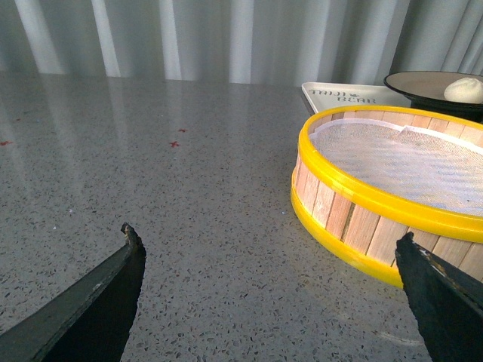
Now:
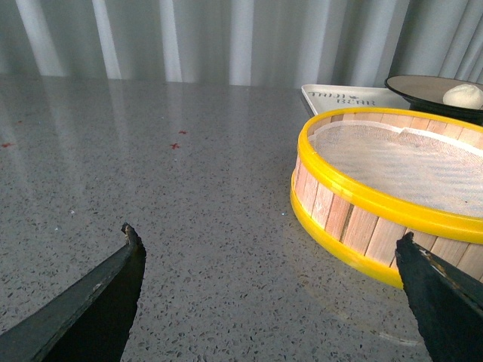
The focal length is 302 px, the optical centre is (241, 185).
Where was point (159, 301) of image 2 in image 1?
[158, 301]
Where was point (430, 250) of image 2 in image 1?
[432, 249]
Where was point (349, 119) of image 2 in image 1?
[350, 117]
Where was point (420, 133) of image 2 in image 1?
[422, 132]
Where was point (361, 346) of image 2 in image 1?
[363, 347]
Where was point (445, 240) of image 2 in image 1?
[448, 240]
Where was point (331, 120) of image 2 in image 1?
[332, 118]
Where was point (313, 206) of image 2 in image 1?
[314, 205]
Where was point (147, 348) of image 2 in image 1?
[146, 349]
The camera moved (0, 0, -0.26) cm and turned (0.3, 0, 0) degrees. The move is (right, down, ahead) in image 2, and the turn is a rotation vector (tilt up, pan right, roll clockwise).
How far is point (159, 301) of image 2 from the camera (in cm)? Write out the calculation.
In image 1: (158, 301)
Lens distortion: small
Without the rotation = (158, 301) rotated by (-0.3, 0, 0) degrees = (158, 303)
Parallax in y = 303 - 301 = 2 px, too small to triangulate
Depth ≈ 19.9 cm
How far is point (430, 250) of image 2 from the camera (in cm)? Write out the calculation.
In image 1: (432, 249)
Lens distortion: small
Without the rotation = (432, 249) rotated by (-0.3, 0, 0) degrees = (432, 251)
Parallax in x = 432 - 430 = 2 px, too small to triangulate
Depth ≈ 19.3 cm
